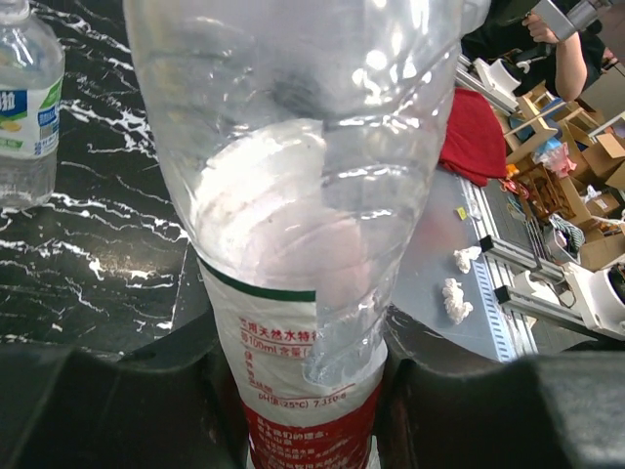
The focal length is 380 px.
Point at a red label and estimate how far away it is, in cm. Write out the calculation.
Location: (337, 444)
Edge pixels: (252, 443), (371, 427)
Size in the image = sqrt((371 - 252)^2 + (443 - 427)^2) = 120 px
True size ≈ 2.9 cm
Depth = focal length * true size / size in the image = 380 * 2.9 / 120 = 9.2 cm
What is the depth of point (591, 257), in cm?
287.3
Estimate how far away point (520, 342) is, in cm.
65.9
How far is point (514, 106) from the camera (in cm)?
131.9
